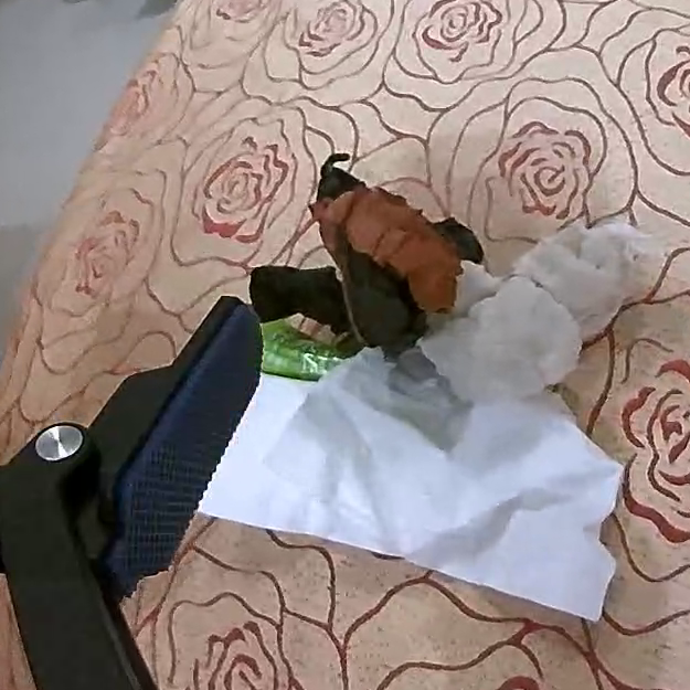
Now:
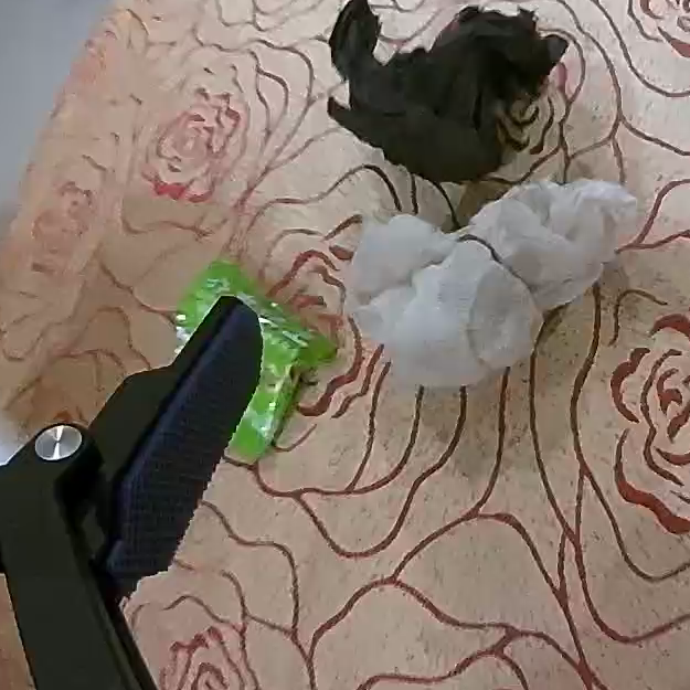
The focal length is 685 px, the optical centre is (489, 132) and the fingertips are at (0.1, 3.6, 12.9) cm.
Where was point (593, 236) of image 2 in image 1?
[617, 269]
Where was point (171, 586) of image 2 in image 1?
[211, 584]
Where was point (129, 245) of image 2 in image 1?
[178, 276]
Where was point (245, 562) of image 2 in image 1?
[286, 562]
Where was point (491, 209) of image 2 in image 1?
[530, 254]
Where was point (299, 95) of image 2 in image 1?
[345, 152]
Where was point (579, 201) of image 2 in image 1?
[607, 237]
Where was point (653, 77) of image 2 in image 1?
[665, 157]
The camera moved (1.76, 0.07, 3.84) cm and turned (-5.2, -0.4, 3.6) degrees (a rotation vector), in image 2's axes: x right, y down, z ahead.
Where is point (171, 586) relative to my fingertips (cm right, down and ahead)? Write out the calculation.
In image 1: (211, 584)
Lens distortion: too large to triangulate
Estimated depth ~ 18.6 cm
Right of the camera ~ -11.4 cm
Down from the camera ~ 16.4 cm
From the fingertips = (right, down, depth) - fingertips = (-11.4, 16.4, 18.6) - (0.1, 3.6, 12.9) = (-11.5, 12.8, 5.7) cm
Between the fingers? no
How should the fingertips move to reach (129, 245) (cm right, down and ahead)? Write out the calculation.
In image 1: (178, 276)
Lens distortion: too large to triangulate
Estimated depth ~ 29.8 cm
Right of the camera ~ -17.6 cm
Down from the camera ~ 5.5 cm
From the fingertips = (right, down, depth) - fingertips = (-17.6, 5.5, 29.8) - (0.1, 3.6, 12.9) = (-17.7, 1.9, 16.9) cm
Between the fingers? no
